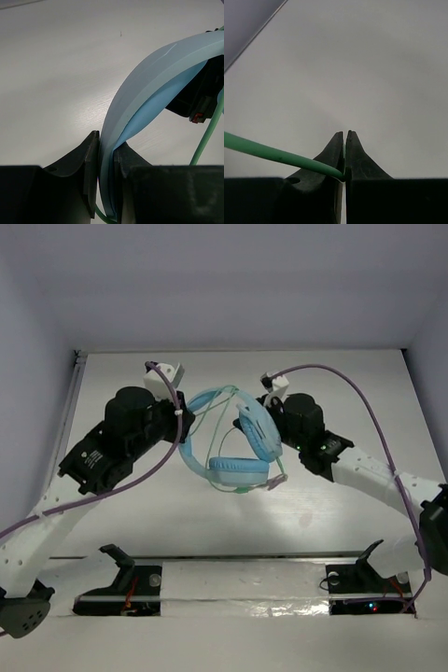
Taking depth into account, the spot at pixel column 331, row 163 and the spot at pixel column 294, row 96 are 0.39 meters apart.
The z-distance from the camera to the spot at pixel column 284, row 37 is 0.55 meters.
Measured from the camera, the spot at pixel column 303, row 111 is 0.44 meters away.
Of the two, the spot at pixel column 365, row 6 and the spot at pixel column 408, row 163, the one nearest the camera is the spot at pixel column 408, row 163.
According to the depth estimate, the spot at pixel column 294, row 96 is 0.47 meters from the camera.
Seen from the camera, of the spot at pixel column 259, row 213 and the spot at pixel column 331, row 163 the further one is the spot at pixel column 331, row 163.
